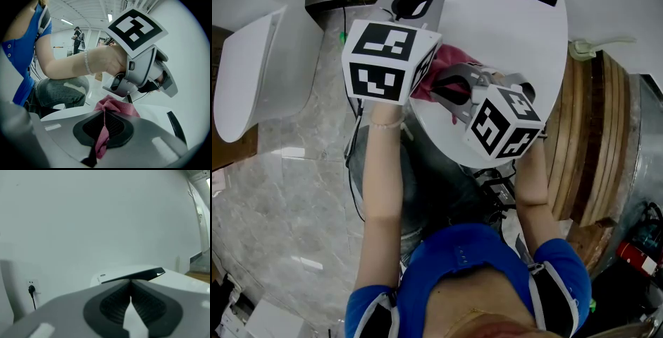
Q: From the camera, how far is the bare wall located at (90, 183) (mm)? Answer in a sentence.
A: The camera sees the bare wall located at (90, 183) at a depth of 436 millimeters.
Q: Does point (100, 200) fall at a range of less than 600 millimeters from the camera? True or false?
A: true
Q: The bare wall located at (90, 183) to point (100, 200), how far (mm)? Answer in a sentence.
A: The straight-line distance between the bare wall located at (90, 183) and point (100, 200) is 157 millimeters.
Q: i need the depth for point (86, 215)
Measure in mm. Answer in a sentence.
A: From the look of it, point (86, 215) is 453 millimeters from the camera.
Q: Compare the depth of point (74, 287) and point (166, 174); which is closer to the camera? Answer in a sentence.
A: Of point (74, 287) and point (166, 174), the lower depth value goes to point (74, 287).
